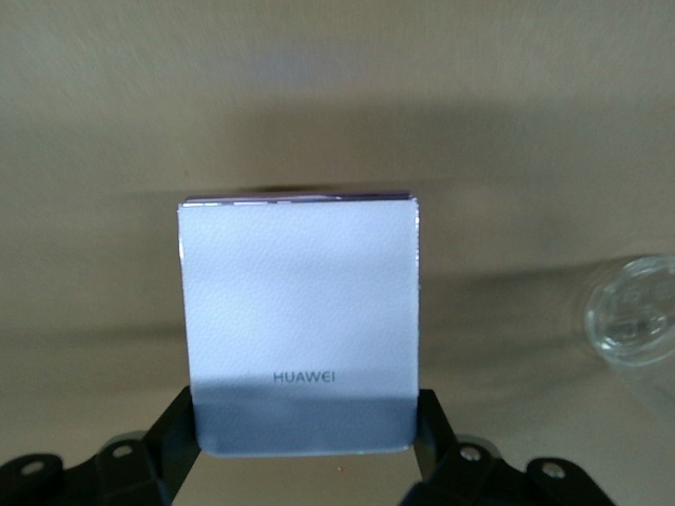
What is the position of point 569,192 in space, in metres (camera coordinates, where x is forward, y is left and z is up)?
(0.179, -0.101, 0.027)

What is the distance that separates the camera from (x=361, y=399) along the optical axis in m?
0.134

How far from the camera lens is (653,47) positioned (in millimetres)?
160

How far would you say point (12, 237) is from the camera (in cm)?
16.3

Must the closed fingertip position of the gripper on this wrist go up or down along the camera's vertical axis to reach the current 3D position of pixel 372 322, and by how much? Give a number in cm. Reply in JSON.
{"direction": "up", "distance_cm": 3.8}

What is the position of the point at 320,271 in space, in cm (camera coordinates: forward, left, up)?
(12.9, 0.6, -0.5)

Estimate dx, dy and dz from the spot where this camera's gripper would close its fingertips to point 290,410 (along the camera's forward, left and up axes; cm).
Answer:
(-2.9, 0.6, 0.8)

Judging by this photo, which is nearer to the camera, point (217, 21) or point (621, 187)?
point (217, 21)

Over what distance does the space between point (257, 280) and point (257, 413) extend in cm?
4.5

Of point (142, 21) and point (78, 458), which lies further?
point (78, 458)

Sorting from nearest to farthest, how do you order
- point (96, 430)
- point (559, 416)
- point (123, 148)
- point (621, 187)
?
1. point (123, 148)
2. point (621, 187)
3. point (96, 430)
4. point (559, 416)

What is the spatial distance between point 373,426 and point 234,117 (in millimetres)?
123

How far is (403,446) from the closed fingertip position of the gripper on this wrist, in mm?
42

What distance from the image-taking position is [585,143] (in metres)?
0.172

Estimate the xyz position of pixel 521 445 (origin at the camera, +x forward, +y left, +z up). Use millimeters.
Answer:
(231, -104, -109)

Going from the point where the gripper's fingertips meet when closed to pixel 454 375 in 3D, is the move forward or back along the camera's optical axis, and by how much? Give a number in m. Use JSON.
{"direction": "forward", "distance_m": 0.045}

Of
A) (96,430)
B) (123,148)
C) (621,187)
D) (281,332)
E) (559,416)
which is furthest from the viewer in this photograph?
(559,416)

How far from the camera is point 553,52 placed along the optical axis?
0.516 feet

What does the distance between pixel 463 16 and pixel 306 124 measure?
7.1 cm

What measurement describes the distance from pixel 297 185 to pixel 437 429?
103 millimetres

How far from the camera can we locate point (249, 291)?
13.0cm

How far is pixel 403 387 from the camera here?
5.28 inches

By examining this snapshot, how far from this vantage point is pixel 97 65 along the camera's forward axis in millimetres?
145

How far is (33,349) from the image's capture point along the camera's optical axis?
18.2 centimetres

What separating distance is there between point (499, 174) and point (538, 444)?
0.162 meters

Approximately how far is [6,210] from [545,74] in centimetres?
21.9

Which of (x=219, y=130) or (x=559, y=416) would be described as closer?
(x=219, y=130)
